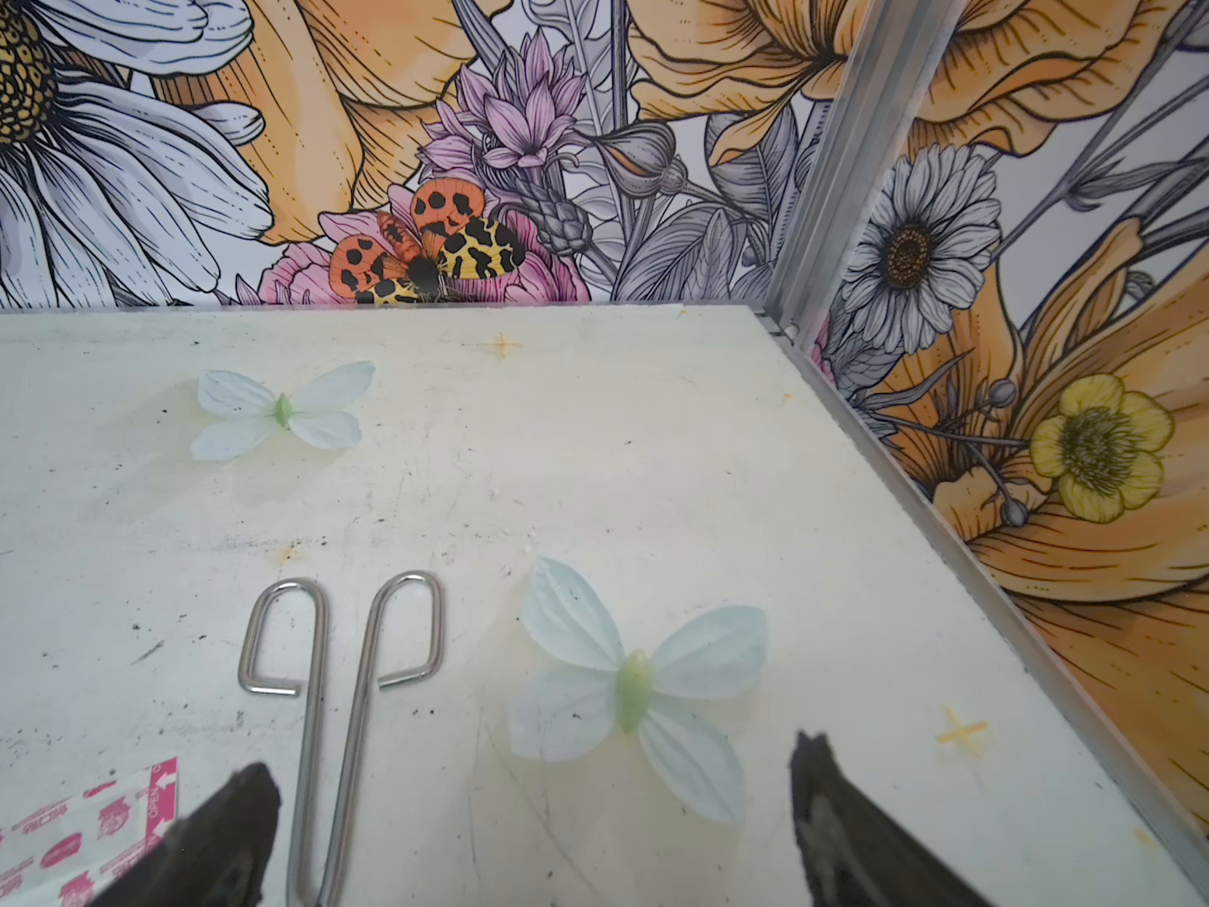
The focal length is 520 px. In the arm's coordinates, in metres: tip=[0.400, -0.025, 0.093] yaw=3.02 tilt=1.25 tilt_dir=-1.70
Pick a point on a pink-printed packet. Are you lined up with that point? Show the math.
Pink-printed packet: pixel (5, 856)
Spot straight below the gripper: (520, 892)
Offset right in the picture ≈ -0.158 m
Offset up in the picture ≈ 0.008 m
Picture right, in the arm's axes = (cos(yaw), sin(yaw)) = (cos(3.02), sin(3.02)) = (-0.993, 0.121)
Picture up, in the arm's axes = (-sin(yaw), cos(yaw)) = (-0.121, -0.993)
Move = offset right × picture right + offset up × picture up = -0.158 × (-0.993, 0.121) + 0.008 × (-0.121, -0.993) = (0.156, -0.027) m
Goal = tip + move = (0.400, -0.025) + (0.156, -0.027) = (0.556, -0.052) m
Length of the move = √(0.156² + (-0.027)²) = 0.158 m
Lined up (within 0.02 m)? 0.158 ≥ 0.02, so no
